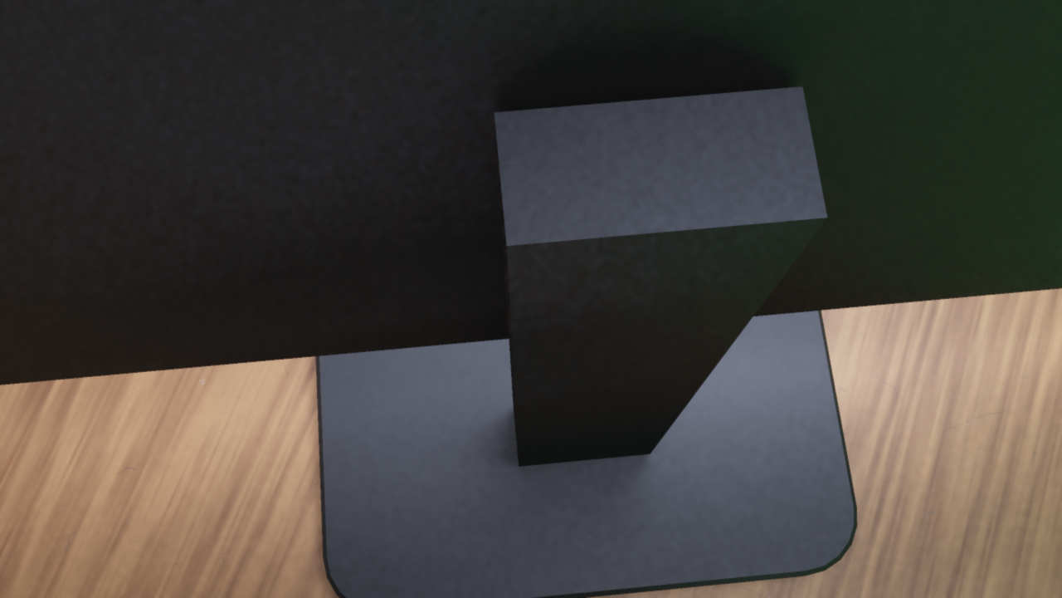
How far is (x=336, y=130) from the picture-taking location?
189mm

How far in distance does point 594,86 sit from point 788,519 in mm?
294

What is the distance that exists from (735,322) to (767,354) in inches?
8.51

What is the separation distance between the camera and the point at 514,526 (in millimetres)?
429

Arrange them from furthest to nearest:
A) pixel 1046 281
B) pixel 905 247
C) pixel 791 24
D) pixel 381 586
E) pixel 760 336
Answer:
pixel 760 336, pixel 381 586, pixel 1046 281, pixel 905 247, pixel 791 24

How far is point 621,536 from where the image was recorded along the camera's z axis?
1.405ft

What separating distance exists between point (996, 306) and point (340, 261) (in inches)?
13.03

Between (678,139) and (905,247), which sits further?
(905,247)

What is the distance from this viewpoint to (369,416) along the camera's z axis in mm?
442

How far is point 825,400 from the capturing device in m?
0.445

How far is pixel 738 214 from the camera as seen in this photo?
0.590ft

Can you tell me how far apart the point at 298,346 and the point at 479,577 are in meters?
0.147

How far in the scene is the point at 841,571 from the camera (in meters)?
0.434

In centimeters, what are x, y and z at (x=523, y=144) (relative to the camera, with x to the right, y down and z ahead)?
(-0.1, -2.7, 18.3)

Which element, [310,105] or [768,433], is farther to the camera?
[768,433]

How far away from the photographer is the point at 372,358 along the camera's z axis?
0.450 metres

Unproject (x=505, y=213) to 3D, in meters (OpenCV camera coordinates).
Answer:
(-0.004, -0.015, 0.180)
